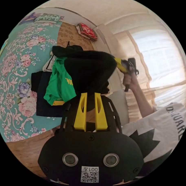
[request] How far off is the point at (46, 65) from whoever took this picture?
[reply] 322 mm.
[request] Which of the point at (55, 82) and the point at (138, 61) is the camera farther from?
[reply] The point at (138, 61).
[request] If you measured straight from the point at (55, 82) to the point at (46, 65) with a ruler, what would you get?
[reply] 178 mm.
[request] Is the point at (102, 126) nearer to the camera than the green shirt near (59, 84), or the other way round?
[reply] The point at (102, 126).
[request] Tell me which of the point at (72, 92) and the point at (56, 117) sits nearer to the lens.
[reply] The point at (56, 117).
[request] In this picture, how far from the camera is the point at (44, 80)?
[reply] 294 mm.
